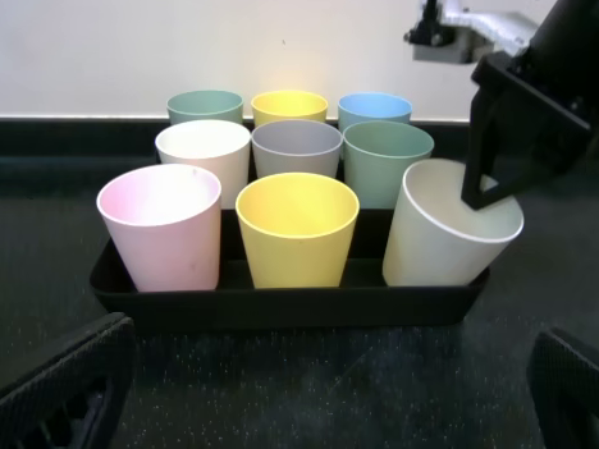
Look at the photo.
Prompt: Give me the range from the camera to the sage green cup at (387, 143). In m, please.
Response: The sage green cup at (387, 143) sits about 0.378 meters away.

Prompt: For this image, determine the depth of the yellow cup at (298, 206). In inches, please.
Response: Its depth is about 11.4 inches.

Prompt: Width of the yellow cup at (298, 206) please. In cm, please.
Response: Just about 6.6 centimeters.

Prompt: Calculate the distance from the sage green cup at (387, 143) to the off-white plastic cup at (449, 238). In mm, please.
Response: It comes to 159 millimeters.

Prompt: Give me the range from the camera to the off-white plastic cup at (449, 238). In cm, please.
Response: 24.1 centimeters.

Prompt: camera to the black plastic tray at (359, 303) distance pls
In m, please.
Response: That's 0.271 meters.

